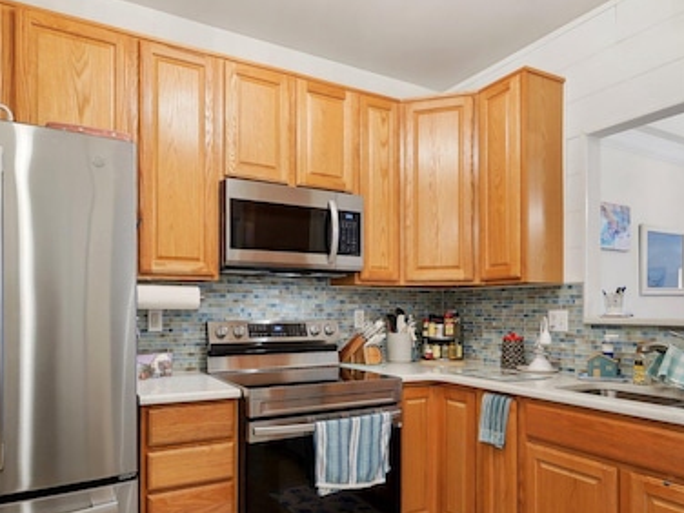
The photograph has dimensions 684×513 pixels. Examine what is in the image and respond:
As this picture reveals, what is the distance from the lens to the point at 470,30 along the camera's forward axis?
2.75 m

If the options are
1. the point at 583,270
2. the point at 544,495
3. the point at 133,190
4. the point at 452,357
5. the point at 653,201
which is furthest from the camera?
the point at 653,201

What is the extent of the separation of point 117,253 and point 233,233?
0.78m

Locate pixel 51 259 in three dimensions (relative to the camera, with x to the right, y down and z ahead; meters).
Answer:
(-0.87, 0.01, 1.42)

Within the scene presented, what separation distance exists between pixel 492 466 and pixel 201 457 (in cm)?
128

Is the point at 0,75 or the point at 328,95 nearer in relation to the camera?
the point at 0,75

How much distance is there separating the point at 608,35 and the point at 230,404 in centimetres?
245

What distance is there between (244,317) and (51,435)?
1304 mm

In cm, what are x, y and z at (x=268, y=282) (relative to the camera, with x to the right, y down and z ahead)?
(-42, 16, 273)

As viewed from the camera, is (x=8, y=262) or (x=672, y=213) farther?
(x=672, y=213)

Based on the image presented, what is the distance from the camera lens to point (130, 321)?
1.54 m

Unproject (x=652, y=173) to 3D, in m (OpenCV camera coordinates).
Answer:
(2.17, -0.56, 3.68)

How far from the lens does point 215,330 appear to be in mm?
2462

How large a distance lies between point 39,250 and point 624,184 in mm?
3536

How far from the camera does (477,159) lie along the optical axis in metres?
2.81

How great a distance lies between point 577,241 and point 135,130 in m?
2.19

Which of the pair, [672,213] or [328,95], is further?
[672,213]

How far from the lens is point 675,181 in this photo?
3799 mm

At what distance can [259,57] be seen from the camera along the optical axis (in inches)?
111

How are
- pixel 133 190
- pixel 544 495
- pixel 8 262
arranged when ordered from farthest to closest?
pixel 544 495 > pixel 133 190 > pixel 8 262

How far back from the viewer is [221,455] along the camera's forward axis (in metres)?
1.87

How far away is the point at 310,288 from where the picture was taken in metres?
2.85

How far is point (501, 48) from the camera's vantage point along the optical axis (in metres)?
2.94
